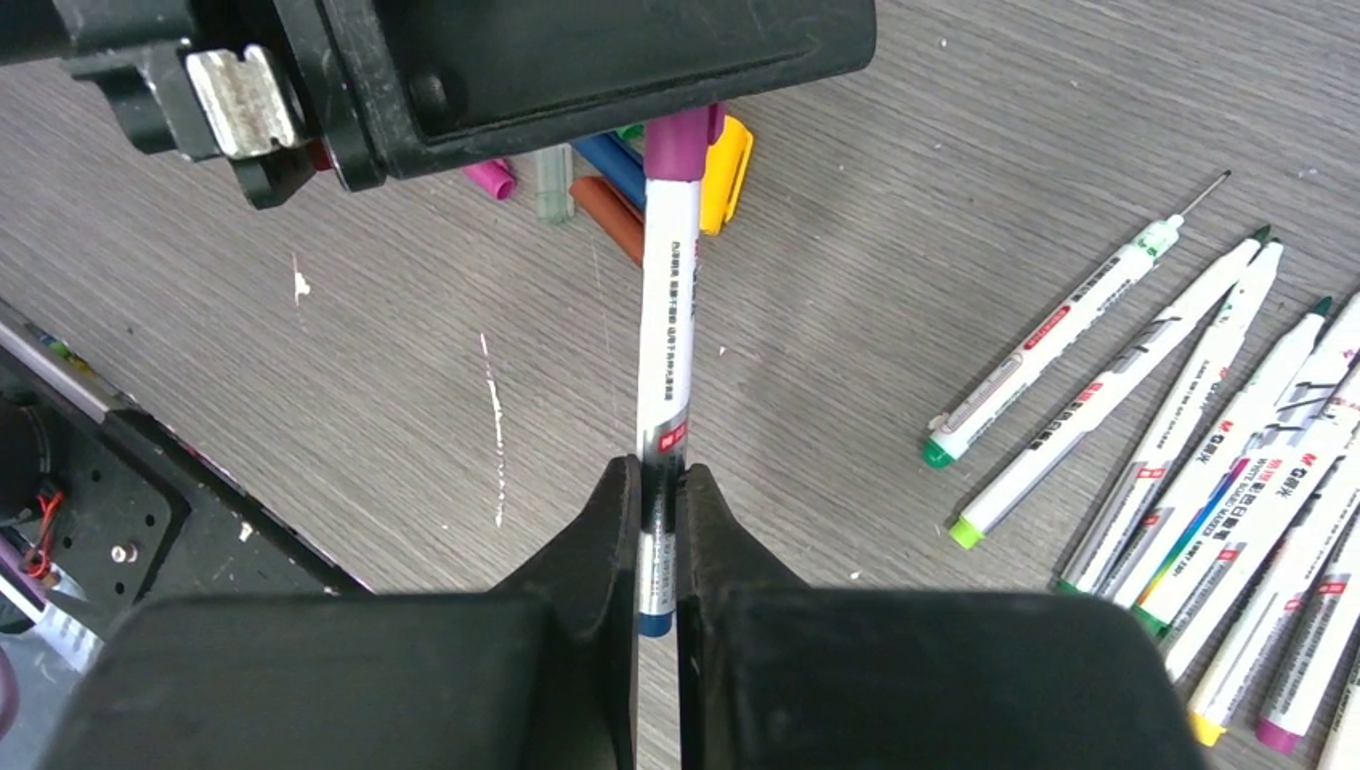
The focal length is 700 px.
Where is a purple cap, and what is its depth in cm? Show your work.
Pixel: (682, 132)
Endpoints: (647, 142), (714, 142)
Span in pixels = 714 - 647 = 67 px
True span ≈ 1.1 cm
Distance from the camera = focal length × true span / span in pixels = 700 × 1.1 / 67 = 11.5 cm
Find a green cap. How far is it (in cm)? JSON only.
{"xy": [966, 533], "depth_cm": 23.1}
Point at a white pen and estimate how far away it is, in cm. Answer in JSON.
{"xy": [1145, 472], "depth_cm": 21.6}
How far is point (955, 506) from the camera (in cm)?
24.0
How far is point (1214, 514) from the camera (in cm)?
21.1
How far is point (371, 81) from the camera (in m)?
0.077
